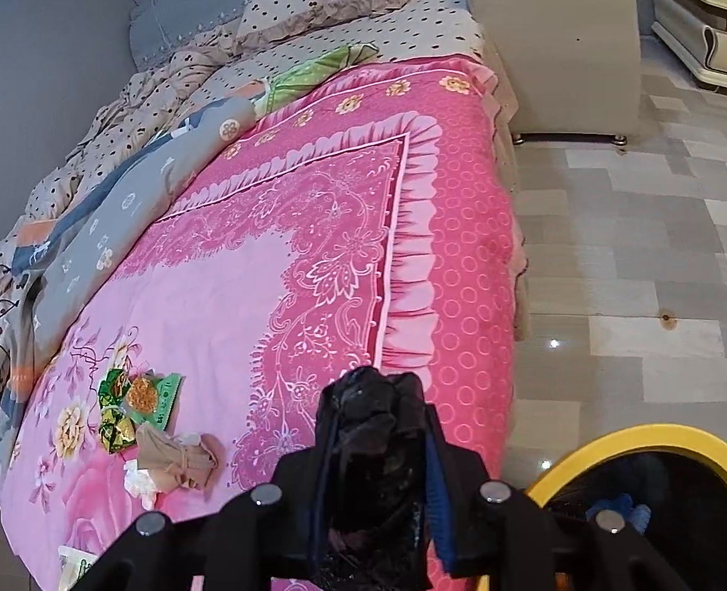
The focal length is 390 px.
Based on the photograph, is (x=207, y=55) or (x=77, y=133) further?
(x=77, y=133)

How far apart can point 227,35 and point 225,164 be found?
1229 millimetres

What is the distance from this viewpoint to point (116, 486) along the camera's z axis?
353mm

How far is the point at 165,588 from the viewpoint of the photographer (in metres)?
0.047

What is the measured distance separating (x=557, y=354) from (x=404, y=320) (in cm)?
56.7

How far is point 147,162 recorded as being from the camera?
0.789 m

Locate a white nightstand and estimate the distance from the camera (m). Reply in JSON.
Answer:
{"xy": [559, 26], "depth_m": 0.720}

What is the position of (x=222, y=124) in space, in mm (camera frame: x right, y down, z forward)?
(-289, -353, 697)

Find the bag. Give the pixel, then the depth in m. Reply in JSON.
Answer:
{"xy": [377, 501], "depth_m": 0.093}

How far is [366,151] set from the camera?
473 millimetres

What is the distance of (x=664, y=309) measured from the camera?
2.223ft

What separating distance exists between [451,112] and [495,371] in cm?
34.4

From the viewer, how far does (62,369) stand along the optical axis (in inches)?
21.73

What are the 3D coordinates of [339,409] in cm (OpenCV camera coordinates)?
(-0.7, 3.4, 11.0)

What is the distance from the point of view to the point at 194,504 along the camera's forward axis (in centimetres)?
29.6

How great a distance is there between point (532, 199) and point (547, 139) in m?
0.300

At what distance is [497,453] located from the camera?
0.906 ft

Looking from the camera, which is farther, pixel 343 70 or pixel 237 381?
pixel 343 70

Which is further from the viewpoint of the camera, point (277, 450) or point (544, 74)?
point (544, 74)
